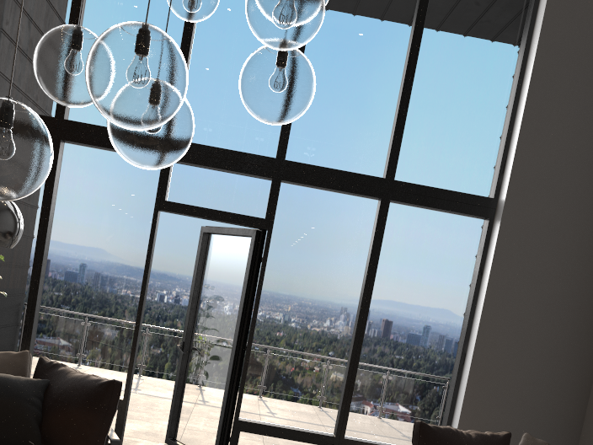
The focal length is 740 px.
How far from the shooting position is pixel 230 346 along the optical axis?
19.4ft

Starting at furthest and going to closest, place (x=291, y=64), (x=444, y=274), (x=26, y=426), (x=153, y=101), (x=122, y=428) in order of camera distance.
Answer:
(x=444, y=274) > (x=122, y=428) > (x=26, y=426) > (x=291, y=64) > (x=153, y=101)

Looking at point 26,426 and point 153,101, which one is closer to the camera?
point 153,101

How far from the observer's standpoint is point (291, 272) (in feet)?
19.3

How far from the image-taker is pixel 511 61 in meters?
6.15

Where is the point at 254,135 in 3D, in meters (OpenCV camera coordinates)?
(-0.33, -0.66, 5.95)

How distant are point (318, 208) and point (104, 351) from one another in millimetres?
2048

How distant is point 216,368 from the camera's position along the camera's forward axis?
6005mm

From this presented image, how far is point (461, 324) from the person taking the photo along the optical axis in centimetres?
595

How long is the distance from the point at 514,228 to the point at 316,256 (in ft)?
4.93

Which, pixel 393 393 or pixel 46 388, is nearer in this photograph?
pixel 46 388

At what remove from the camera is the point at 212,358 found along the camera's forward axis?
6.07 metres

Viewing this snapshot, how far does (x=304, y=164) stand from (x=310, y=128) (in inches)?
12.5

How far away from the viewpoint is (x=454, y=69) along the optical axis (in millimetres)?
6108

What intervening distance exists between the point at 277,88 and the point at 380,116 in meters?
3.84

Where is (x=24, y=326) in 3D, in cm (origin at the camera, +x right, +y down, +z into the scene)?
(-212, 79, 559)

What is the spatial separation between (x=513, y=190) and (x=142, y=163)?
4.26 m

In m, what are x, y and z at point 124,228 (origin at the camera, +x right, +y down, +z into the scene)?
(-1.35, 0.05, 5.82)

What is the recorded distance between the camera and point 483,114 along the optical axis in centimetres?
610

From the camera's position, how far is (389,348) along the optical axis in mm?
5888

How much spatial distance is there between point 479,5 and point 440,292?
2.20 meters

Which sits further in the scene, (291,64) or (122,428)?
(122,428)

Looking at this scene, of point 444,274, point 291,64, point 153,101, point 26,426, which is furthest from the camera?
point 444,274
